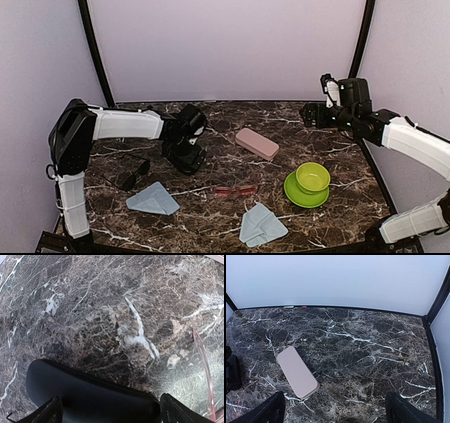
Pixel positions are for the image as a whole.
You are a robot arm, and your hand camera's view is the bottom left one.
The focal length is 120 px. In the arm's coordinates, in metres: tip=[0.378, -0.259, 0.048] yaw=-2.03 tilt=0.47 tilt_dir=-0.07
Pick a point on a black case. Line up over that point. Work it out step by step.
Black case: pixel (87, 391)
Going straight down, the gripper lands at: (112, 403)
Offset right in the picture ≈ -0.021 m
Offset up in the picture ≈ 0.009 m
Picture right, in the arm's axes = (cos(yaw), sin(yaw)) = (cos(-2.03), sin(-2.03)) = (-0.443, -0.896)
Picture up, in the arm's axes = (-sin(yaw), cos(yaw)) = (0.896, -0.443)
Move = offset right · picture right + offset up · picture up = -0.021 · (-0.443, -0.896) + 0.009 · (0.896, -0.443) = (0.017, 0.015) m
Target = tip + move = (0.378, -0.259) + (0.017, 0.015) = (0.395, -0.244) m
Length of the move = √(0.017² + 0.015²) = 0.023 m
Lined up before the move (within 0.02 m)? 0.023 ≥ 0.02, so no
